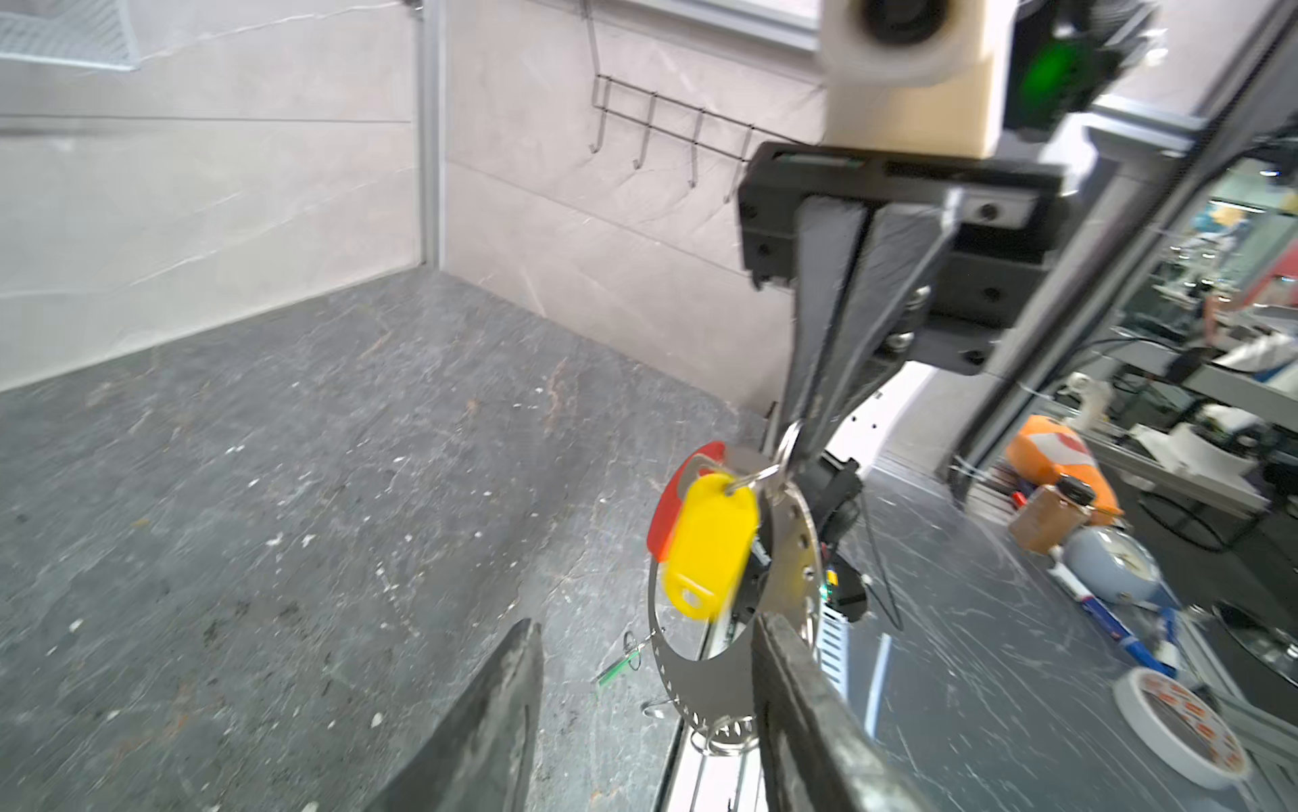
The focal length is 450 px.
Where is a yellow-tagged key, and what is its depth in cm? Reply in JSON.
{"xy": [718, 520], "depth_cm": 14.0}
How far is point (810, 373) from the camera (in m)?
0.136
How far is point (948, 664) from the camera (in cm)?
46.0
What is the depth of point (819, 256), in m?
0.143
